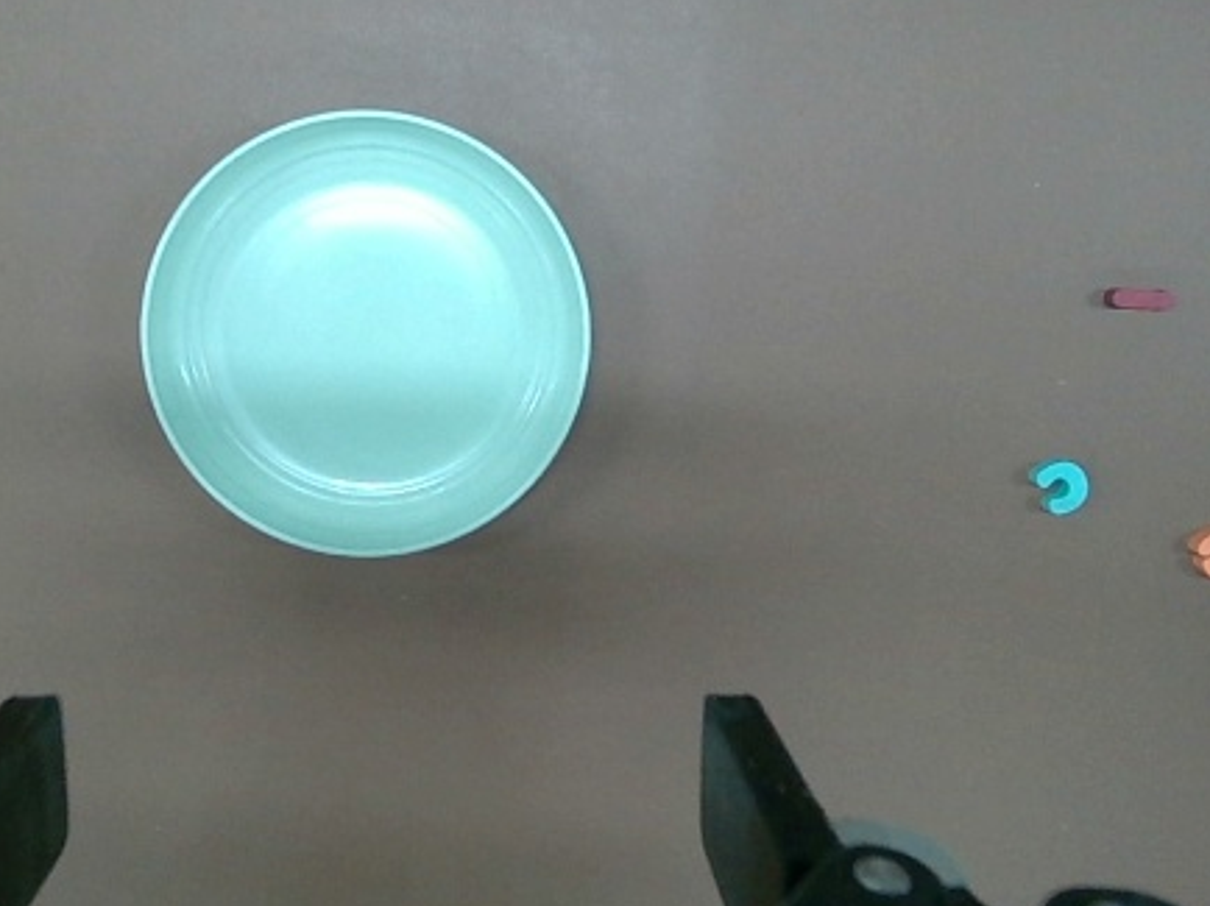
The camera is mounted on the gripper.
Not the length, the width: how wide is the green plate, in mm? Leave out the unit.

197

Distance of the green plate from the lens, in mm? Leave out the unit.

495

